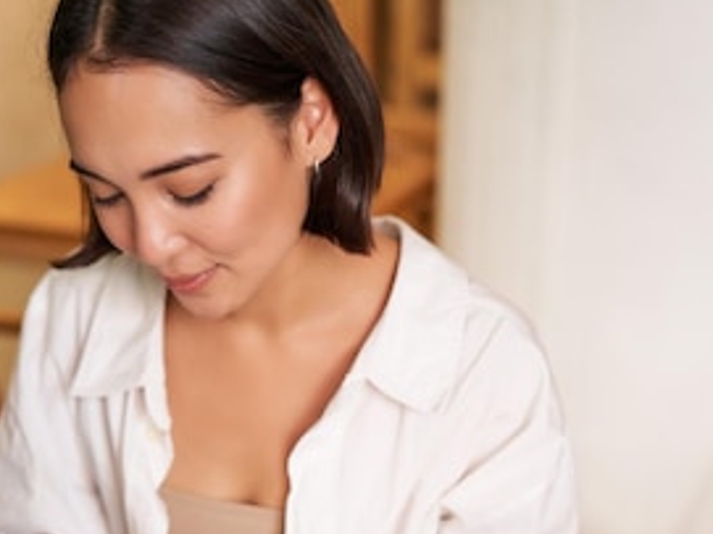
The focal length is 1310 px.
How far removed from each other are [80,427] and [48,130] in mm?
2603

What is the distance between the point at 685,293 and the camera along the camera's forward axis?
1.34 meters

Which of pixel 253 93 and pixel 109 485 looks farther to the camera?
pixel 109 485

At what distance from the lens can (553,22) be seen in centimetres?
129

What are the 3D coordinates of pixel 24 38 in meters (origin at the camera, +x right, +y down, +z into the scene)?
(-0.89, -0.61, 3.55)

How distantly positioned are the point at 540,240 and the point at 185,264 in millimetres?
531

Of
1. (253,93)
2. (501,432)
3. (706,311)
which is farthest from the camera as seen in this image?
(706,311)

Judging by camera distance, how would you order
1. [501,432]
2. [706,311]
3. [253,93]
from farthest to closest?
1. [706,311]
2. [501,432]
3. [253,93]

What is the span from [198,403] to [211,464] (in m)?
0.05

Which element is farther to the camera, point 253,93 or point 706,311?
point 706,311

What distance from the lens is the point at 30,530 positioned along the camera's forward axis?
117 centimetres

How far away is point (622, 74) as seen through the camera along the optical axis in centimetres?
129

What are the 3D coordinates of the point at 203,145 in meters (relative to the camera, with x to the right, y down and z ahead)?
(-0.10, -0.08, 0.89)

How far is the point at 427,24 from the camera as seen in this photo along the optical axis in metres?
3.23

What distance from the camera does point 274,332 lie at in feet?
3.71

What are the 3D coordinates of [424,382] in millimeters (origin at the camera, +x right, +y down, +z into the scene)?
(56, 94, 1062)

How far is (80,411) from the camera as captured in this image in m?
1.17

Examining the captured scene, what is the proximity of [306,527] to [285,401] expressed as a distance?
114mm

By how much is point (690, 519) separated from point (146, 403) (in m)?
0.62

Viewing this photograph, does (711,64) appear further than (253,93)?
Yes

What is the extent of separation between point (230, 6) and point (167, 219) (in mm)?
155

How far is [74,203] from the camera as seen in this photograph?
2.18m

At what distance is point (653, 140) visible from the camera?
129cm
